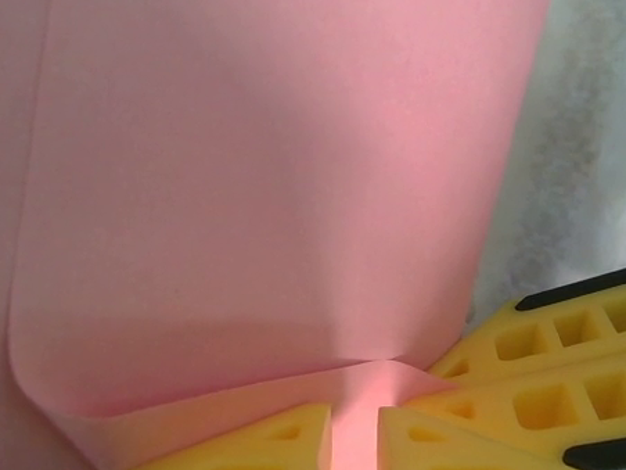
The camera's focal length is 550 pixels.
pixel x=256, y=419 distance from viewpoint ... 84 mm.
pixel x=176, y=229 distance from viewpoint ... 67 mm.
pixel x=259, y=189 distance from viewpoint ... 74 mm.
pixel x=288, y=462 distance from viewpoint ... 70 mm.
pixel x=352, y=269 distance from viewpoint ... 92 mm.
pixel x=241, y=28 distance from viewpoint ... 68 mm.
